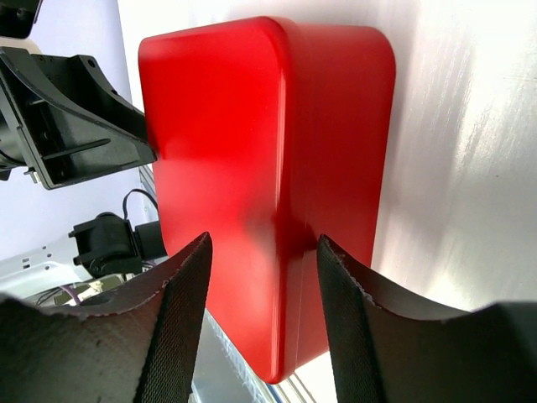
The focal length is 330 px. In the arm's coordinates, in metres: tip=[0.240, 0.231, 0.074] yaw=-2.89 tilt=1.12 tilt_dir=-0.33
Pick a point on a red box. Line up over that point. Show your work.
Red box: pixel (267, 109)
Where the gripper would land: (265, 240)
Offset right in the image ≈ 0.004 m
Offset up in the image ≈ 0.058 m
Image right, in the arm's axes = (cos(yaw), sin(yaw)) = (cos(-2.89), sin(-2.89)) = (-0.969, -0.249)
Image up, in the arm's axes = (-sin(yaw), cos(yaw)) = (0.249, -0.969)
Move = offset right × image right + offset up × image up = 0.004 × (-0.969, -0.249) + 0.058 × (0.249, -0.969) = (0.011, -0.057) m
Target = tip + move = (0.240, 0.231) + (0.011, -0.057) = (0.251, 0.174) m
Length of the move = √(0.011² + (-0.057)²) = 0.058 m
Lined up to begin with (within 0.02 m)? 0.058 ≥ 0.02, so no
